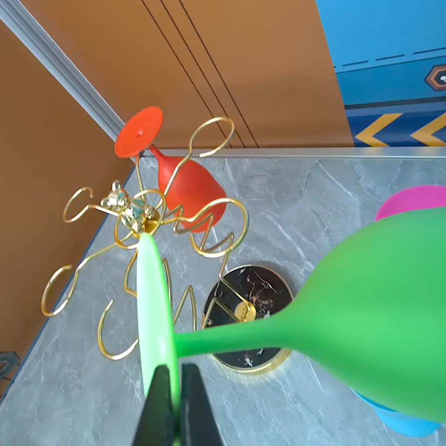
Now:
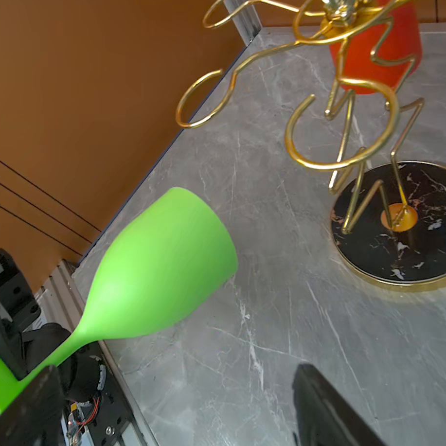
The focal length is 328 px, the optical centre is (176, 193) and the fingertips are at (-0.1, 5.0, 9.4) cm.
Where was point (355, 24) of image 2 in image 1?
[146, 231]
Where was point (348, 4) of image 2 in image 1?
[138, 222]
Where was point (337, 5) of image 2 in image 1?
[131, 224]
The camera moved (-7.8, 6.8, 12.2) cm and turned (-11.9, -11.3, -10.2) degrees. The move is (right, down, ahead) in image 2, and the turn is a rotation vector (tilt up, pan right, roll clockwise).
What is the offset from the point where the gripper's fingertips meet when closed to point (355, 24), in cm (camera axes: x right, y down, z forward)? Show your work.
Same point in image 1: (146, 231)
Lens distortion: small
With the camera's turn undone = (146, 231) rotated by (11.9, 11.3, 10.2) degrees = (211, 163)
Parallax in x = 211 - 355 = -144 px
Pixels from centre = 211 - 176 = 35 px
Depth = (focal length × move right - pixels from centre × move ahead) / parallax = (328 × (-7.8) - 35 × 12.2) / (-144) = (-2558.4 - 427) / (-144) = -2985.4 / (-144) = 20.7 cm
Right of the camera ≈ 11.3 cm
Down from the camera ≈ -10.1 cm
Offset = (right, down, depth) - fingertips = (11.3, -10.1, 20.7) - (-0.1, 5.0, 9.4) = (11.4, -15.1, 11.3) cm
If I closed now, would that point be between the fingertips? no
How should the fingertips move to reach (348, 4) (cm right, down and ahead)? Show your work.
Same point in image 1: (138, 222)
Lens distortion: small, but non-square pixels can throw off triangulation
Depth by eye ≈ 20.3 cm
Right of the camera ≈ 10.7 cm
Down from the camera ≈ -11.0 cm
Offset = (right, down, depth) - fingertips = (10.7, -11.0, 20.3) - (-0.1, 5.0, 9.4) = (10.8, -16.0, 10.9) cm
If I closed now, would that point be between the fingertips? no
